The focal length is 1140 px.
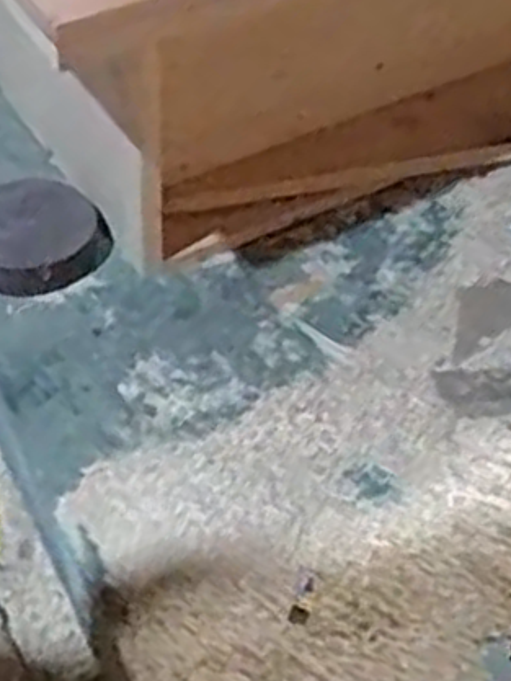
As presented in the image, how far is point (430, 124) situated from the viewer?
4.210ft

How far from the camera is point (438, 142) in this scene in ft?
4.189

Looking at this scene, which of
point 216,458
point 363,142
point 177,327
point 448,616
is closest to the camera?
point 448,616

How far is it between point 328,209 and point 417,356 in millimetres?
223

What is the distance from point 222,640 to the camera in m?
0.897

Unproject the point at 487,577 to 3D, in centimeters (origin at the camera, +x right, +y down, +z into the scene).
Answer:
(17.9, 18.2, 93.0)

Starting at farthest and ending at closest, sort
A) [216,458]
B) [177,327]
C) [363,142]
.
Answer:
1. [363,142]
2. [177,327]
3. [216,458]

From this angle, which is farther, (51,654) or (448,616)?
(51,654)

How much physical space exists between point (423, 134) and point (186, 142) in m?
0.279

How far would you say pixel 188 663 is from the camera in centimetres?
88.3

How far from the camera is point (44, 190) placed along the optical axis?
1240 millimetres

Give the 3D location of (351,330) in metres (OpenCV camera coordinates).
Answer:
(0.093, -0.010, 1.123)

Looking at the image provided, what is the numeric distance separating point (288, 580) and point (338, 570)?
0.041m

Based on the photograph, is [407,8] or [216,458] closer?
[216,458]

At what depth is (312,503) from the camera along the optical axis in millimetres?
983

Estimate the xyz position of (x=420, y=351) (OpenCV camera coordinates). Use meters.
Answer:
(0.154, 0.009, 1.092)

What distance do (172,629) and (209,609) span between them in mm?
33

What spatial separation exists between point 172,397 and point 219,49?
322 mm

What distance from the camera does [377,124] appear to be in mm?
1267

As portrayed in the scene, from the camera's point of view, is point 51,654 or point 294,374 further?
point 51,654

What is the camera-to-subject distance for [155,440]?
1.038 metres

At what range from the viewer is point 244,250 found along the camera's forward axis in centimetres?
120.4

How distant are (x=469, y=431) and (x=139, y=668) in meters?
0.350
